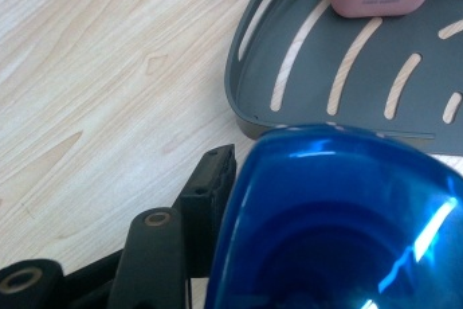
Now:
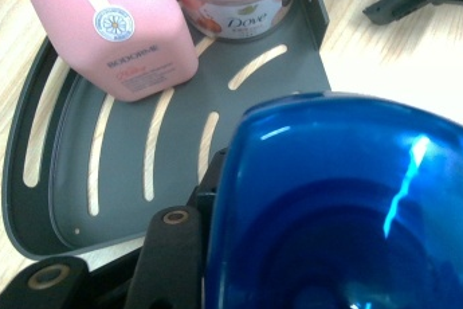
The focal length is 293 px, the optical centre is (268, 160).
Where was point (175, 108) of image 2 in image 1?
[379, 38]
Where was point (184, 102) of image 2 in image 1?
[389, 36]
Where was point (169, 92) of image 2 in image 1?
[378, 21]
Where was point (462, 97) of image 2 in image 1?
out of view
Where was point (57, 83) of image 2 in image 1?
out of view
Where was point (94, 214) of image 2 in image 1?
[274, 110]
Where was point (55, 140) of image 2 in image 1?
[260, 30]
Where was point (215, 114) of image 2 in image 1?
[417, 56]
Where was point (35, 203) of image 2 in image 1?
[236, 76]
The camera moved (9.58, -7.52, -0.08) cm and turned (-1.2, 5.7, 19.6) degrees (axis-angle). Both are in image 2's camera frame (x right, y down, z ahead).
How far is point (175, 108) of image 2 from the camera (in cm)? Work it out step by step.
Match in image 1: (379, 38)
Lens distortion: small
Without the rotation = (379, 38) rotated by (1.2, -5.7, -19.6) degrees = (301, 9)
Shift in x = 301 - 175 = 126 px
Pixels from centre = 301 - 268 = 33 px
Depth = (focal length * move right - pixels from centre * move ahead) / shift = (293 * 9.58 - 33 * (-0.08)) / 126 = (2806.94 - (-2.64)) / 126 = 2809.58 / 126 = 22.3 cm
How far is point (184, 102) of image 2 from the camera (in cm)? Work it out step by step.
Match in image 1: (389, 36)
Lens distortion: small
Without the rotation = (389, 36) rotated by (1.2, -5.7, -19.6) degrees = (310, 4)
Shift in x = 310 - 184 = 126 px
Pixels from centre = 310 - 268 = 42 px
Depth = (focal length * move right - pixels from centre * move ahead) / shift = (293 * 9.58 - 42 * (-0.08)) / 126 = (2806.94 - (-3.36)) / 126 = 2810.3 / 126 = 22.3 cm
